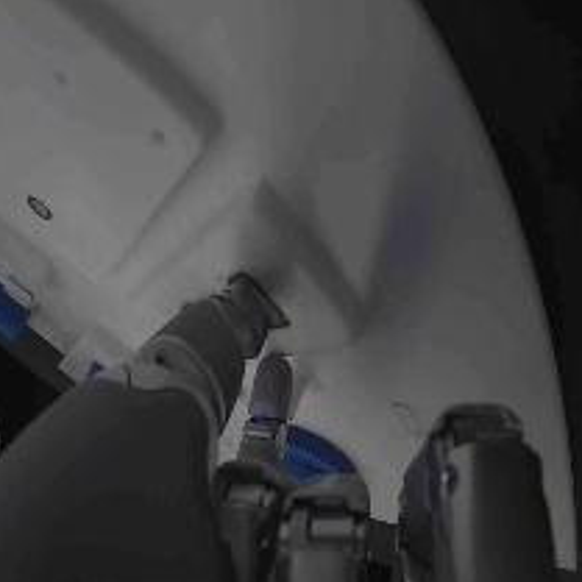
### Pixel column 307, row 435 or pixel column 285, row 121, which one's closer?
Pixel column 285, row 121.

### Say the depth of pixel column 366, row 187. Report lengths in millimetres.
98 mm.

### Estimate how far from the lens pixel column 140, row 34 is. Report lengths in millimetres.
87 mm.

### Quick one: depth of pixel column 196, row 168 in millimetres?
113 mm.

